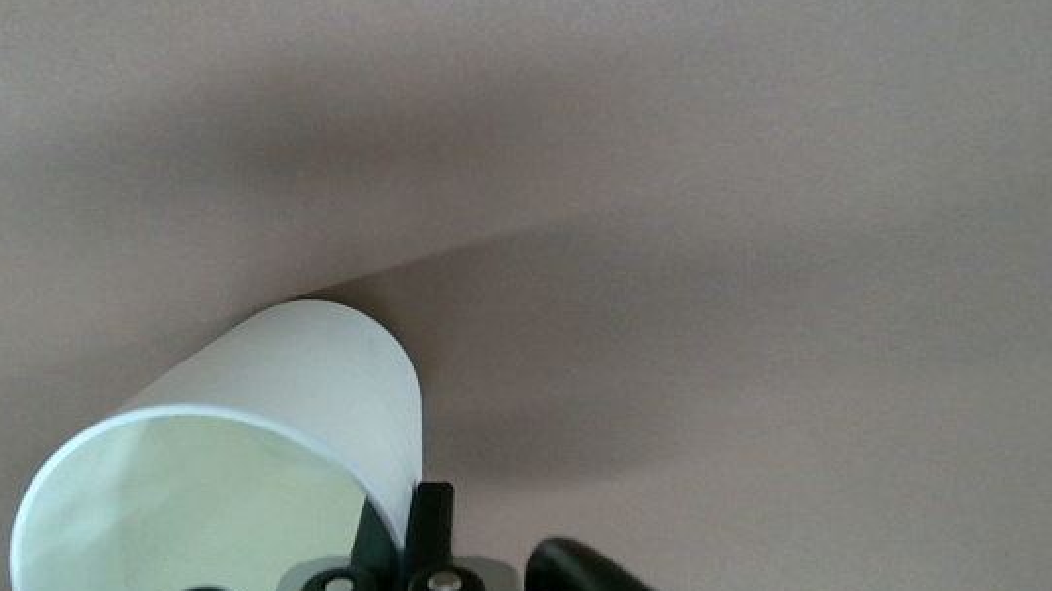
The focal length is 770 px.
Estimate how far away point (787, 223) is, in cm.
19.2
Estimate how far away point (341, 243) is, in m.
0.198
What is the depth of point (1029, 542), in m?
0.220
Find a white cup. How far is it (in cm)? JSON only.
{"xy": [237, 475], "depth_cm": 21.2}
